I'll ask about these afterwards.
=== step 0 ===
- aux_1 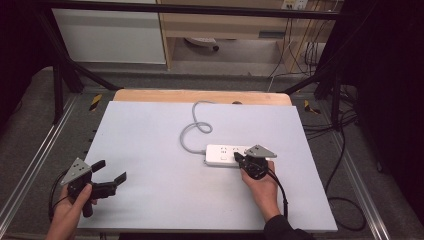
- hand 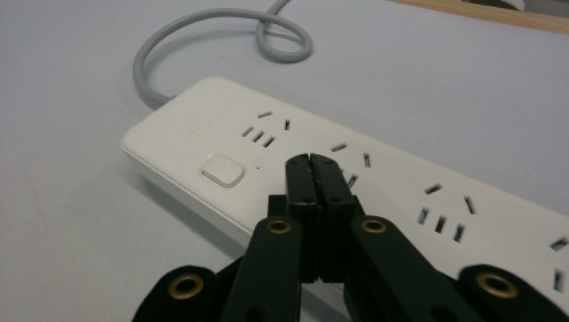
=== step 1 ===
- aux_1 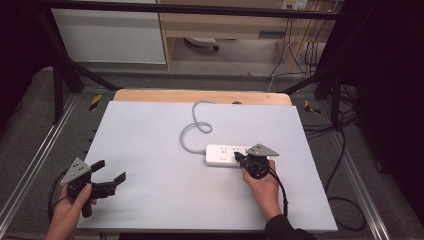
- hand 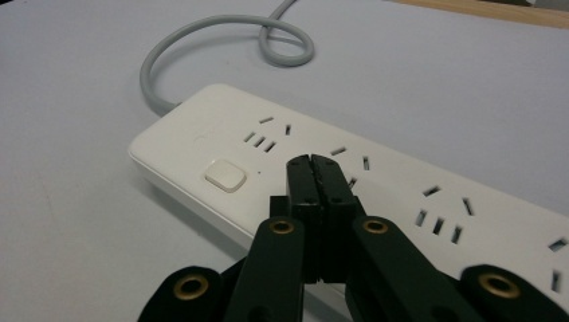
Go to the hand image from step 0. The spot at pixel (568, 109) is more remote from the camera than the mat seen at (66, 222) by 4.2 cm.
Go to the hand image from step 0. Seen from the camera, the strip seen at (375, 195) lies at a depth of 11.3 cm.
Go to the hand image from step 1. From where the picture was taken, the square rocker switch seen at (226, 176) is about 12.6 cm away.
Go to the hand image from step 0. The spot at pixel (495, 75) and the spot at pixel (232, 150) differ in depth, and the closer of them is the spot at pixel (232, 150).
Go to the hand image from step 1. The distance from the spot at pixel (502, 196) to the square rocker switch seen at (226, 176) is 11.1 cm.
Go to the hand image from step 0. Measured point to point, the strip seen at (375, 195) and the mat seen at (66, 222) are 14.6 cm apart.
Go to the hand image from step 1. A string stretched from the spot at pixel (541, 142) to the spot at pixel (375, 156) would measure 11.1 cm.
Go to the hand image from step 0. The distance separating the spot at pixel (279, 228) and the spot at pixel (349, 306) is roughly 2.7 cm.
